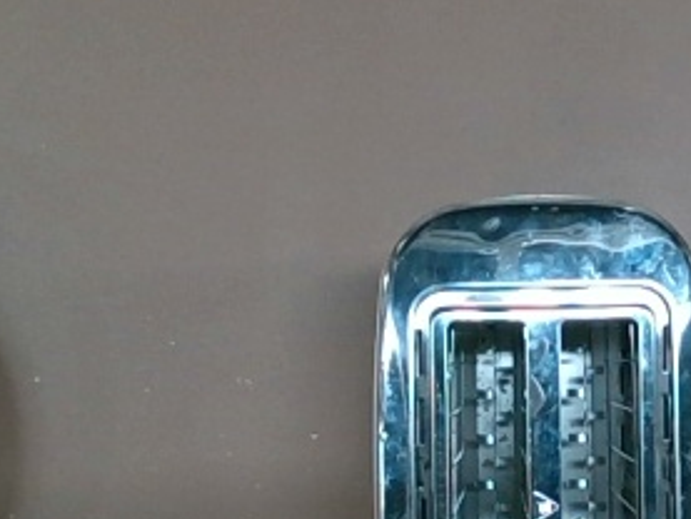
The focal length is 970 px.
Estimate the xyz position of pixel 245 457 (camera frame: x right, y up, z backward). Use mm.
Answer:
(-62, -128, -634)

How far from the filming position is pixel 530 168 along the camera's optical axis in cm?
62.3

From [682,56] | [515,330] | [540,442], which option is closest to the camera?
[540,442]

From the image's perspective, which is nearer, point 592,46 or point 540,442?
point 540,442

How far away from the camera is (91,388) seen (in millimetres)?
656

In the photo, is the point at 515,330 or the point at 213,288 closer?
the point at 515,330

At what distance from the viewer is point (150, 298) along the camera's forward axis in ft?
2.151

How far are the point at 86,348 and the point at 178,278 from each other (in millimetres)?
74

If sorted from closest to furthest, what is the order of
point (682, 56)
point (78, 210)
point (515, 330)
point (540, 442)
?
1. point (540, 442)
2. point (515, 330)
3. point (682, 56)
4. point (78, 210)

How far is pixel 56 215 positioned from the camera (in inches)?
26.46

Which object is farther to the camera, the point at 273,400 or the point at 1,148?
the point at 1,148

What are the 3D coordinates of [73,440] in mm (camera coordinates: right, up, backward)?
(-171, -117, -655)

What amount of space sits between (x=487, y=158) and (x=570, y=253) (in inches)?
8.11

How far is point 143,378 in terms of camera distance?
0.651m

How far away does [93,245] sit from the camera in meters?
0.666

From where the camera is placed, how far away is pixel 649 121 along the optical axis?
0.613 meters

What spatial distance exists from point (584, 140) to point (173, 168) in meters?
0.268

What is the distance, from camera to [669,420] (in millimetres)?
424

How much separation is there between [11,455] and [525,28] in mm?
433

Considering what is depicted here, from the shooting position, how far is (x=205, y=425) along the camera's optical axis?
64.1 cm

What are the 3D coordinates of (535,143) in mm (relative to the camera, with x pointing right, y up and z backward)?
(124, 76, -624)

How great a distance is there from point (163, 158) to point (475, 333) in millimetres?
288

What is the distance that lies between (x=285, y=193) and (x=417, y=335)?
22.9 cm
